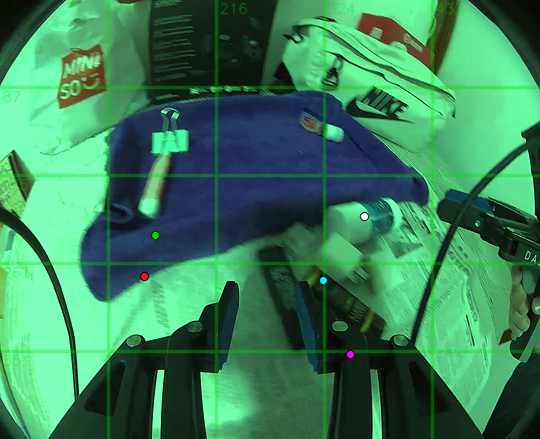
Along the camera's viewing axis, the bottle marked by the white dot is 15.9 cm out.
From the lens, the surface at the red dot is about 13.7 cm away.
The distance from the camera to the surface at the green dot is 12.2 cm.
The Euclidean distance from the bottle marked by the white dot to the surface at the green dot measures 16.0 cm.
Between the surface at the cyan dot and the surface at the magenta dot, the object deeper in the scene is the surface at the cyan dot.
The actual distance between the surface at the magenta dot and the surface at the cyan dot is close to 9.0 cm.
